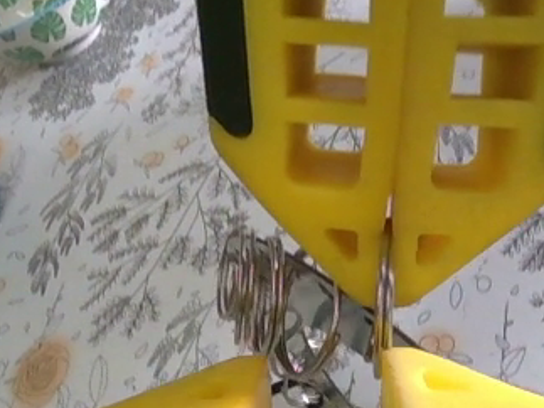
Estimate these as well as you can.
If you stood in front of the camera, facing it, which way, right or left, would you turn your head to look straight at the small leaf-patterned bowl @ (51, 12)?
right
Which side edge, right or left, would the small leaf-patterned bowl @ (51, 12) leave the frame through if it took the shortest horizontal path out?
left
